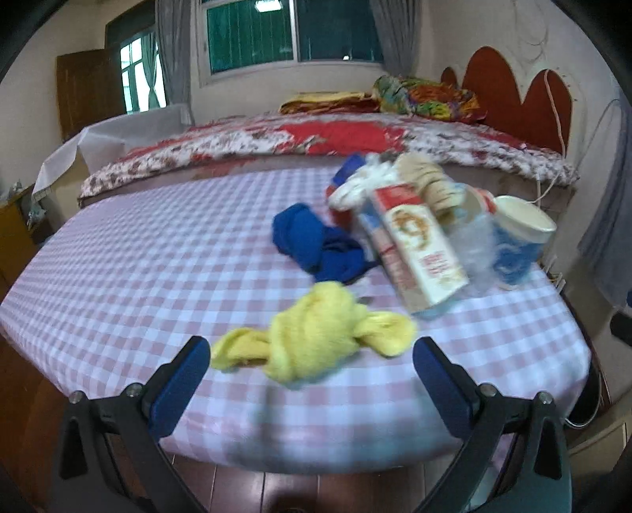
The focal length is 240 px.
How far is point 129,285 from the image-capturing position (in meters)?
0.252

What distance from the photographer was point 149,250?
1.027 ft

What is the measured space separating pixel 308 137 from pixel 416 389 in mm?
572

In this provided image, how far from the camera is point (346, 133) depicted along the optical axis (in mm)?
529

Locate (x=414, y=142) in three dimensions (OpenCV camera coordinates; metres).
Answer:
(0.265, -0.320, 0.505)

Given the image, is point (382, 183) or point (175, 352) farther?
point (382, 183)

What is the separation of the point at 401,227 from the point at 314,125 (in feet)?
1.723

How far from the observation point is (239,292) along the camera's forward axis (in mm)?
237

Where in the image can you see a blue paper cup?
[518, 241]

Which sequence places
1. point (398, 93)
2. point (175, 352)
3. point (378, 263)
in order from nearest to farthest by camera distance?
1. point (175, 352)
2. point (378, 263)
3. point (398, 93)

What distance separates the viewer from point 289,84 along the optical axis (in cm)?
160.7

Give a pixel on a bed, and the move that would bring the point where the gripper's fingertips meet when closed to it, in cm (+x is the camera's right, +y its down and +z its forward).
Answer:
(316,138), offset (1.9, -35.4, 39.9)

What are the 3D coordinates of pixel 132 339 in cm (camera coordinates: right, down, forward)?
(-17.9, 7.0, 18.9)

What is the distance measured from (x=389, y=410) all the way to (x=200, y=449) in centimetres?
13.2

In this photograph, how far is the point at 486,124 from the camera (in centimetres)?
92.8

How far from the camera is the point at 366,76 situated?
1545mm

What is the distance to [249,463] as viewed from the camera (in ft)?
0.378

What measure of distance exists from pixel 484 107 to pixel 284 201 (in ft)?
4.736

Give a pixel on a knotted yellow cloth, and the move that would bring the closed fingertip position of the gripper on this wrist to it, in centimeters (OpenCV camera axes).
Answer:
(316, 339), offset (0.5, 0.6, 0.6)

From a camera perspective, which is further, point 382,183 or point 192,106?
point 192,106

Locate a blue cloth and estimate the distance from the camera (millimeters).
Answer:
(316, 245), 230 millimeters

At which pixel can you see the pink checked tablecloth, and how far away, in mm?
(138, 253), 310 mm
